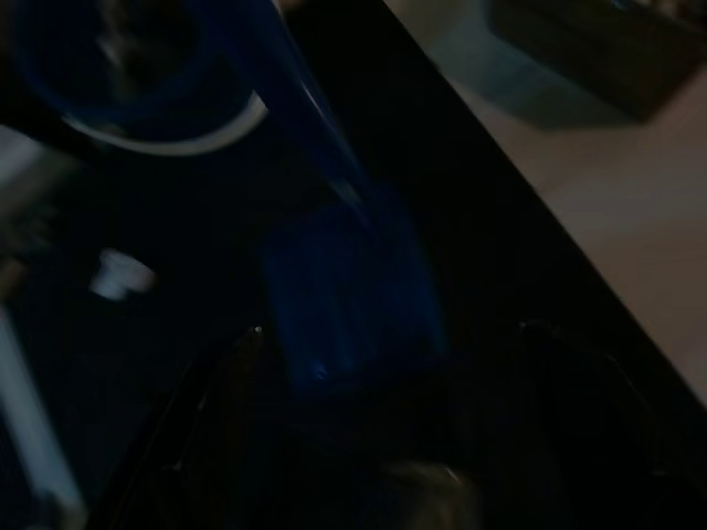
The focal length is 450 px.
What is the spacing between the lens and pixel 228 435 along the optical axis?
86 millimetres

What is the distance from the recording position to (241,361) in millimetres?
98

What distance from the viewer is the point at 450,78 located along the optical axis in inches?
17.54

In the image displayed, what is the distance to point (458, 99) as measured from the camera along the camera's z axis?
440 mm

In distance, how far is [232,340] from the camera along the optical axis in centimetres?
10.0

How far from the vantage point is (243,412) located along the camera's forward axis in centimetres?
9.7

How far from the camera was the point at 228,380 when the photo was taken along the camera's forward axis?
8.9 cm
